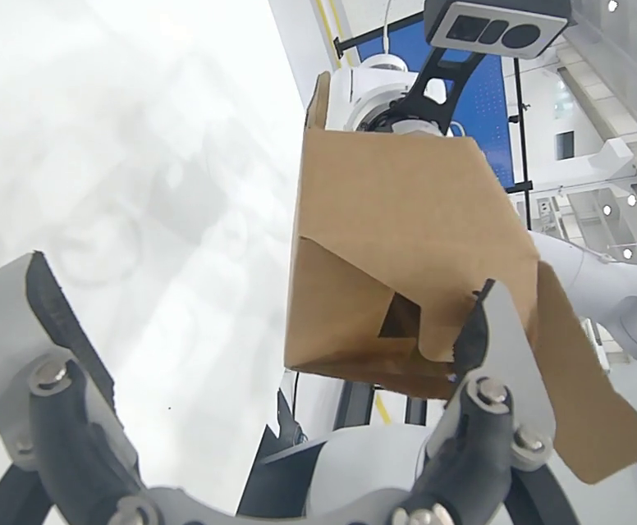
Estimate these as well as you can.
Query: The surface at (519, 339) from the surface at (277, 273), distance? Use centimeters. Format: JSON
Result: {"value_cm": 47.4}
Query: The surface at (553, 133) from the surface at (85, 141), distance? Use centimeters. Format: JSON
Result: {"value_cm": 631.0}
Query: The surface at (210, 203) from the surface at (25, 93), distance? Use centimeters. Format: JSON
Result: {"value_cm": 21.0}
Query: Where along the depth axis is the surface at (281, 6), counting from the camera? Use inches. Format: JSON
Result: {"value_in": 84.7}
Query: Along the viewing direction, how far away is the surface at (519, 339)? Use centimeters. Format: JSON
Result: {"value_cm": 10.8}
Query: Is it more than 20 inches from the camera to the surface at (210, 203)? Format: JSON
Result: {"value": false}
